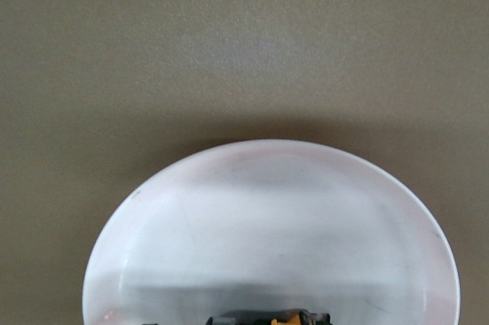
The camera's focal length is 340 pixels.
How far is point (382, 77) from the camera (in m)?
0.157
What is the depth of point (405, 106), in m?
0.161
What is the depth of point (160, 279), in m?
0.180
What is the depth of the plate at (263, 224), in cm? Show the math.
Actual span ≈ 17.5 cm
Edges: (84, 280), (457, 280)
Apparent span = 457 - 84 = 373 px
Depth = focal length × actual span / apparent span = 340 × 17.5 / 373 = 16.0 cm
